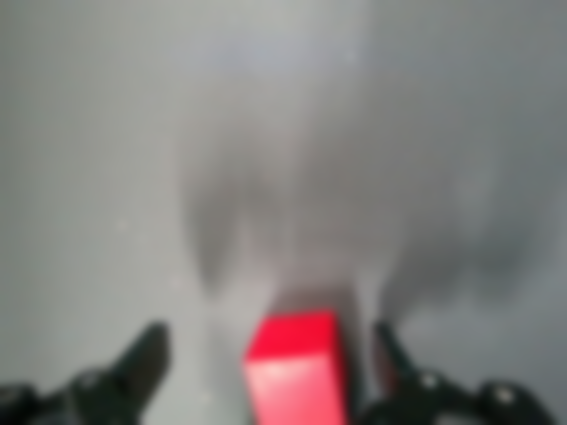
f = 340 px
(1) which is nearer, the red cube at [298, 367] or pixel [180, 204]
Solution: The red cube at [298, 367], by the look of it.
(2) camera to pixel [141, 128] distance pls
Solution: Approximately 16.3 cm.
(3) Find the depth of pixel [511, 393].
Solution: Depth: 9.4 cm.
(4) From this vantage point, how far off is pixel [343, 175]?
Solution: Looks like 15.0 cm.
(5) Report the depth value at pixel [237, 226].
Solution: Depth: 16.4 cm.
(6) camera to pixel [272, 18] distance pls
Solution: Maybe 14.3 cm.
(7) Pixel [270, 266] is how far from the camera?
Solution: Looks like 16.5 cm.
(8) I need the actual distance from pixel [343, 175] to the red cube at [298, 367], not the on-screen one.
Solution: Estimated: 8.1 cm.
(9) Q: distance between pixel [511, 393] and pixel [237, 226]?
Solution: The distance is about 11.9 cm.
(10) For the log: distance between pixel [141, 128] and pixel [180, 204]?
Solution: Estimated: 4.0 cm.
